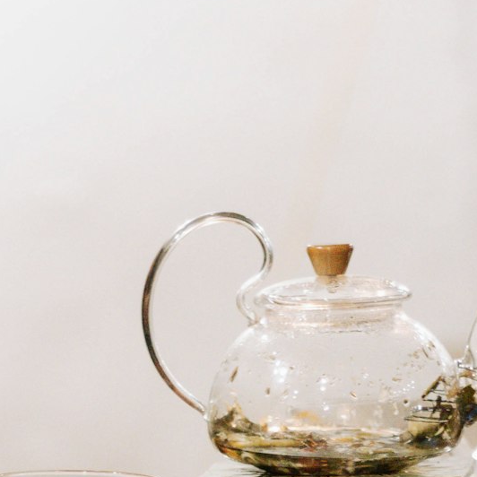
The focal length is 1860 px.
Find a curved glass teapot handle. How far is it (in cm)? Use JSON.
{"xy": [239, 296], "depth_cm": 105.5}
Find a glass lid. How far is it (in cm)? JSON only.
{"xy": [333, 286], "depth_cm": 102.5}
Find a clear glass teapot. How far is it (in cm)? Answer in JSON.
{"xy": [339, 369], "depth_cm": 98.0}
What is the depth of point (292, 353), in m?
0.99
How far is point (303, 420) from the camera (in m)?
0.97
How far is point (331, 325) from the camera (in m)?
1.01
